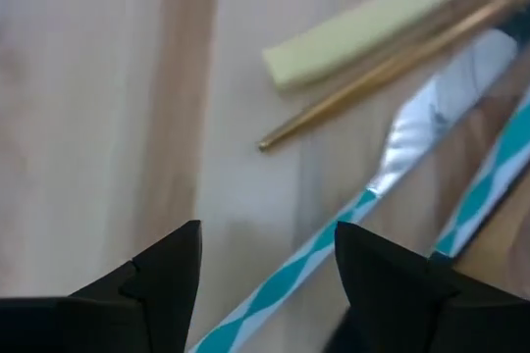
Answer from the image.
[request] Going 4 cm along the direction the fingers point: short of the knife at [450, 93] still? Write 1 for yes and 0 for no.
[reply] 0
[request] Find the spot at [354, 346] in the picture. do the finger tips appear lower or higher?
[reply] higher
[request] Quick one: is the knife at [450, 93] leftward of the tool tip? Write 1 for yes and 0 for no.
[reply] 0
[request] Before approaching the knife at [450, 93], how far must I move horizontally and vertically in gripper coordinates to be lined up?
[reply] 7.1 cm to the right and 4.5 cm up
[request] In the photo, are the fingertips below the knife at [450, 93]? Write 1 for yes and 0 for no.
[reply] 1
